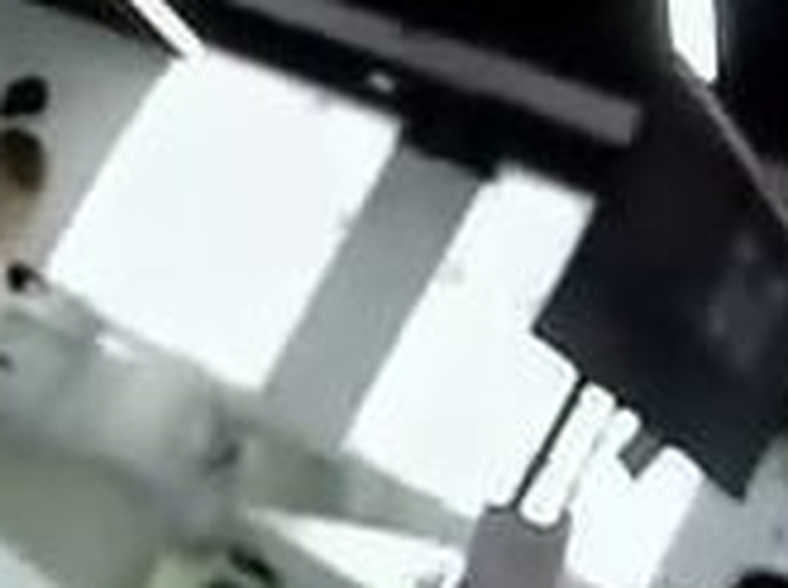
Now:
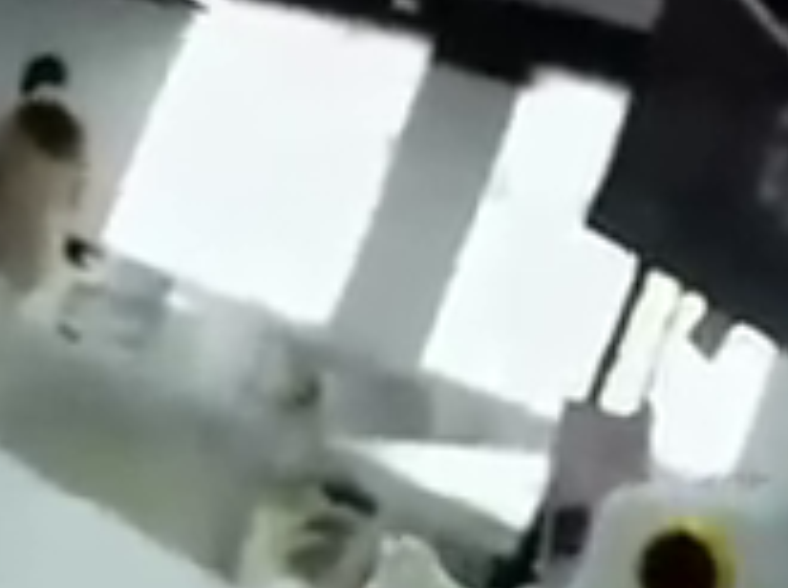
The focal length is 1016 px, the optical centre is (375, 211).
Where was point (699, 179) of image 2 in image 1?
[652, 299]
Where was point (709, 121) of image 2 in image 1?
[668, 242]
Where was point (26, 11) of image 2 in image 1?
[9, 31]
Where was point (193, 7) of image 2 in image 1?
[172, 53]
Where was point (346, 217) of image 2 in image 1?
[290, 285]
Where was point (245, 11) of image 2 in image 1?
[223, 66]
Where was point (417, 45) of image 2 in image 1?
[387, 126]
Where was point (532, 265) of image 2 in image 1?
[469, 363]
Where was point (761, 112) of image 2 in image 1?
[720, 239]
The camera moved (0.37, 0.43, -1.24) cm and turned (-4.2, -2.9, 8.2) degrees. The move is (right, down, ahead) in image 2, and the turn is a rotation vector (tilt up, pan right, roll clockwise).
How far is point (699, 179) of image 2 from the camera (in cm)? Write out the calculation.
In image 1: (652, 299)
Lens distortion: too large to triangulate
Depth by eye ≈ 109.1 cm
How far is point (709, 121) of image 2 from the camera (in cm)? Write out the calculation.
In image 1: (668, 242)
Lens distortion: too large to triangulate
Depth by eye ≈ 108.5 cm
